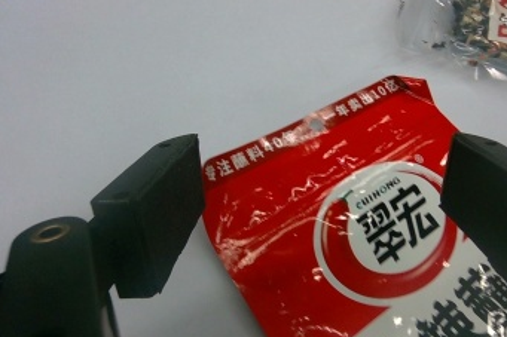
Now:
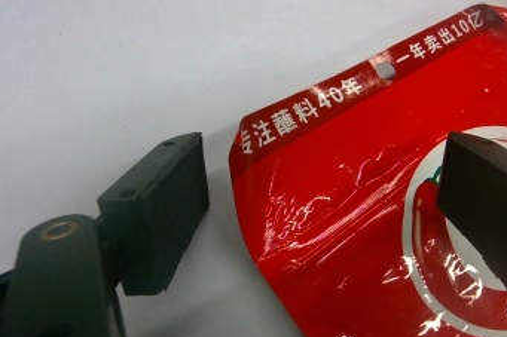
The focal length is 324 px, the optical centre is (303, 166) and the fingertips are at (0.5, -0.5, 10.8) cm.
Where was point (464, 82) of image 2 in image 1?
[379, 130]
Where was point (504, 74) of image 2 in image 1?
[412, 124]
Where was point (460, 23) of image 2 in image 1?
[378, 88]
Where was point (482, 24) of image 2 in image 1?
[397, 88]
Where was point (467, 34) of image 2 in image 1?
[384, 96]
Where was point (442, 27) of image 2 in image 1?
[363, 92]
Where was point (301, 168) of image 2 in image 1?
[250, 190]
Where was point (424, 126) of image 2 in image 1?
[343, 162]
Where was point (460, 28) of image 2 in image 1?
[378, 93]
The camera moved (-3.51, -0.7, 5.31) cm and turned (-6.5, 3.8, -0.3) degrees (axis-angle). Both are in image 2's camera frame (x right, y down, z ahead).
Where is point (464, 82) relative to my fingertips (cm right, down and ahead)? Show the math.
Same point in image 1: (379, 130)
Lens distortion: small
Without the rotation = (379, 130) rotated by (6.5, -3.8, 0.3) degrees = (358, 93)
Shift in x = 358 − 464 = -106 px
Pixels from centre = 358 − 303 = 55 px
Depth = (focal length × move right − pixels from centre × move ahead) ÷ shift = (324 × (-3.51) − 55 × 5.31) ÷ (-106) = (-1137.24 − 292.05) ÷ (-106) = -1429.29 ÷ (-106) = 13.5 cm
Right of the camera = (x − centre x) × depth ÷ focal length = (464 − 303) × 13.5 ÷ 324 = 6.7 cm
Down from the camera = (y − centre y) × depth ÷ focal length = (82 − 166) × 13.5 ÷ 324 = -3.5 cm
Offset = (right, down, depth) − fingertips = (6.7, -3.5, 13.5) − (0.5, -0.5, 10.8) = (6.2, -3.0, 2.7) cm
Between the fingers? no
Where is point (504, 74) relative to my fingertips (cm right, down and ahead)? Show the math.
Same point in image 1: (412, 124)
Lens distortion: small
Without the rotation = (412, 124) rotated by (6.5, -3.8, 0.3) degrees = (391, 88)
Shift in x = 391 − 504 = -113 px
Pixels from centre = 391 − 303 = 88 px
Depth = (focal length × move right − pixels from centre × move ahead) ÷ shift = (324 × (-3.51) − 88 × 5.31) ÷ (-113) = (-1137.24 − 467.28) ÷ (-113) = -1604.52 ÷ (-113) = 14.2 cm
Right of the camera = (x − centre x) × depth ÷ focal length = (504 − 303) × 14.2 ÷ 324 = 8.8 cm
Down from the camera = (y − centre y) × depth ÷ focal length = (74 − 166) × 14.2 ÷ 324 = -4.0 cm
Offset = (right, down, depth) − fingertips = (8.8, -4.0, 14.2) − (0.5, -0.5, 10.8) = (8.3, -3.5, 3.4) cm
Between the fingers? no
